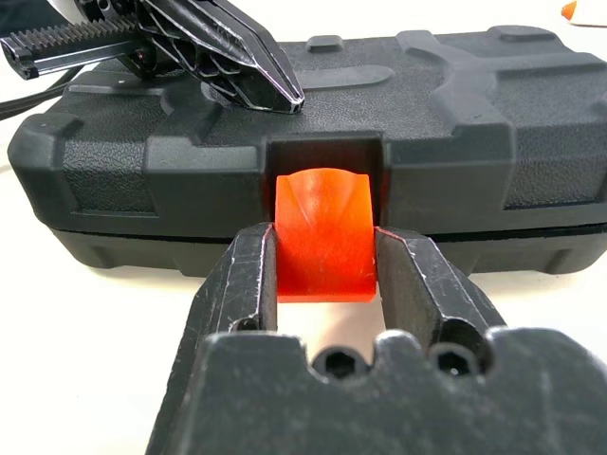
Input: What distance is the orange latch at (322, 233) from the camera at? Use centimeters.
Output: 10.5 cm
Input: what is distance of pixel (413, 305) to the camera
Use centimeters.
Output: 7.2 cm
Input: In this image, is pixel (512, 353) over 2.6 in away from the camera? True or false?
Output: False
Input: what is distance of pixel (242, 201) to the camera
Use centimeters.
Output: 11.9 cm
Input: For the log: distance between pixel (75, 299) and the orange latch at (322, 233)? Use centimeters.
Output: 12.0 cm
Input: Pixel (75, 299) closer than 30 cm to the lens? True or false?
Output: True
